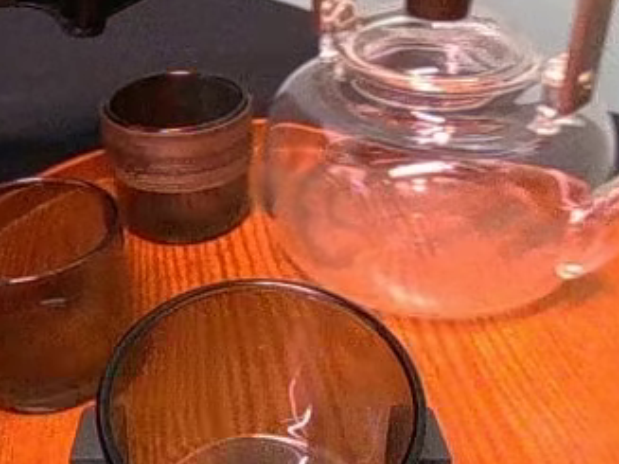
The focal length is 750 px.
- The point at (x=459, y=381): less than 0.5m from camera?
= Yes.
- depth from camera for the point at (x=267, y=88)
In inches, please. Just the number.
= 20.1
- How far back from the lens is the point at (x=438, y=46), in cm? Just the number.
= 28.7
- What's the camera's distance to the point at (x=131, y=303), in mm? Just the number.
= 281
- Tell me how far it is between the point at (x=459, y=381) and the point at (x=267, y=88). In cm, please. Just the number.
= 29.1
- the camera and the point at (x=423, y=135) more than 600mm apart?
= No.
